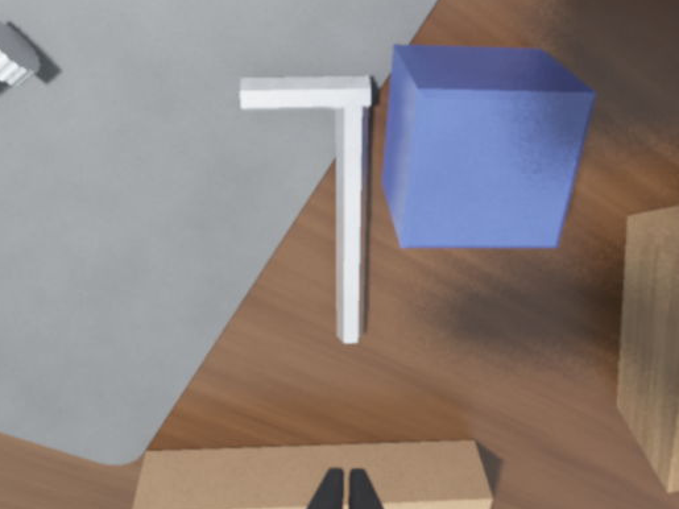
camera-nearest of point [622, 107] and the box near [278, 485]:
point [622, 107]
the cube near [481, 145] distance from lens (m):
0.140
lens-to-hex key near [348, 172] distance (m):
0.175
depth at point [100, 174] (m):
0.179
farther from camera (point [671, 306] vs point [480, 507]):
point [480, 507]
